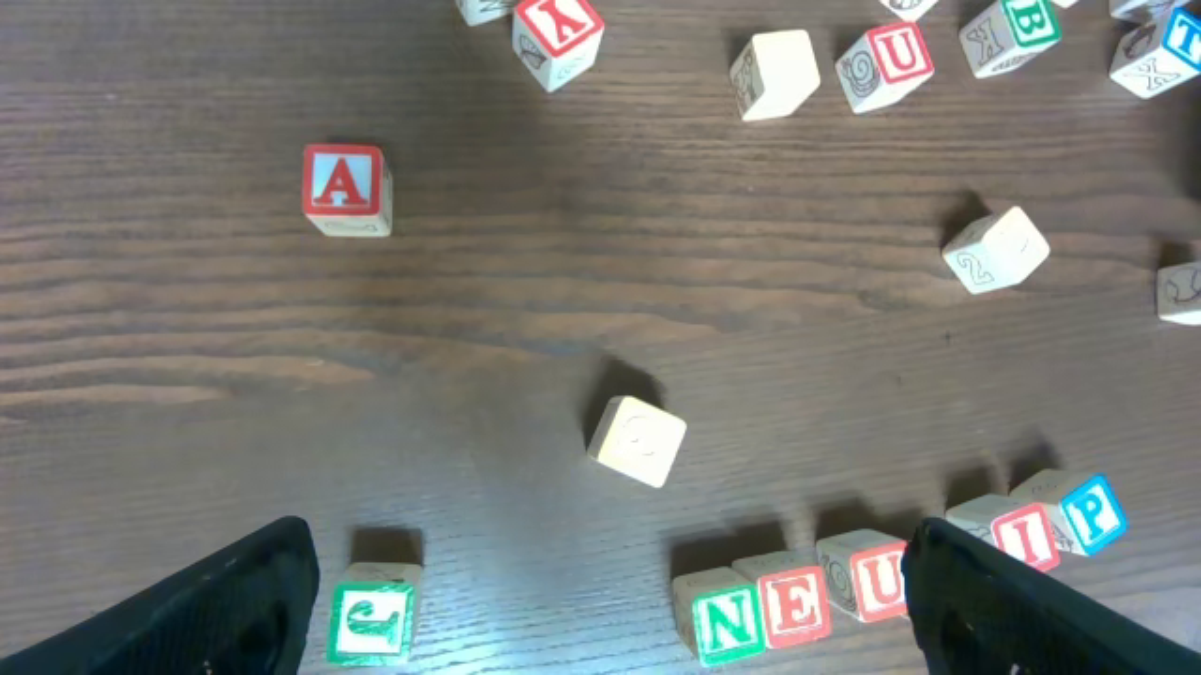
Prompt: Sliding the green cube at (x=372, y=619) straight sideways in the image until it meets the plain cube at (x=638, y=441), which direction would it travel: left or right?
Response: right

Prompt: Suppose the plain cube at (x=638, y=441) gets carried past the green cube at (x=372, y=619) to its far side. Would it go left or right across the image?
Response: left

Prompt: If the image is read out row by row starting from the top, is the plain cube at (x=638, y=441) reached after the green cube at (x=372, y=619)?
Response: no

